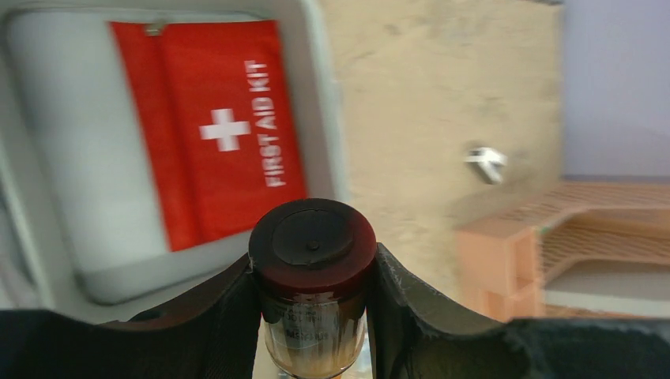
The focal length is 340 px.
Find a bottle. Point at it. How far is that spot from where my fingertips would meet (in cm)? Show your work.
Where the fingertips would meet: at (322, 250), depth ≈ 14.8 cm
Bottle: at (313, 242), depth ≈ 11.9 cm
Forward = object depth − fingertip depth = 11.9 − 14.8 = -2.9 cm
Right of the fingertips ≈ -0.2 cm
Down from the fingertips ≈ -0.8 cm
Straight-line distance = √(forward² + right² + down²) = √((-2.9)² + (-0.2)² + (-0.8)²) = 3.0 cm
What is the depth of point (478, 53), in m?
0.51
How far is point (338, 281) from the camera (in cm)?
10.8
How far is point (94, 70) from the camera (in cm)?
26.2
